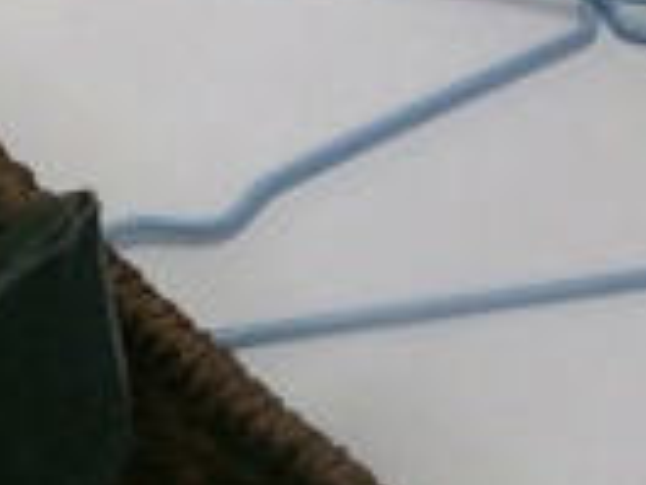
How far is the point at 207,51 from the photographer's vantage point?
34.5 centimetres

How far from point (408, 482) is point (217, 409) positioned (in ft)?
0.432

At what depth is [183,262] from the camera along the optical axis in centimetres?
29.2

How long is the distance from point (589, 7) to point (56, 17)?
6.76 inches

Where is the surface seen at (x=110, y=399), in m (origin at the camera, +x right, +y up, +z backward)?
(-0.019, -0.015, -0.101)

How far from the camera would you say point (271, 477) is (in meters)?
0.127

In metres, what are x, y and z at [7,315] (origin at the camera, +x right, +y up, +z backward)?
(-0.024, -0.006, -0.085)

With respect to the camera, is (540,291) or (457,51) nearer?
(540,291)

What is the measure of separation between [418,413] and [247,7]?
159 mm

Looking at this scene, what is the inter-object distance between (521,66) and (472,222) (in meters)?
0.067

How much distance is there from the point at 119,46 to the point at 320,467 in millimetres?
248

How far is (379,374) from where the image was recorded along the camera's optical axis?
269 mm

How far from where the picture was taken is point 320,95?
0.333 meters

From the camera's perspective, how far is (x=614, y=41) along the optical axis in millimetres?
349

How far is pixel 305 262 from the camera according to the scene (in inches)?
11.50

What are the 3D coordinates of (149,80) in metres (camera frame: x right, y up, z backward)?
(-0.050, 0.048, -0.336)

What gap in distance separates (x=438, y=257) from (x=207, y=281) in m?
0.062

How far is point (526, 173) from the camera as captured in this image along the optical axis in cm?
31.3

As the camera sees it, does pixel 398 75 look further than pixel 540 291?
Yes

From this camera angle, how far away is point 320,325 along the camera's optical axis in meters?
0.277
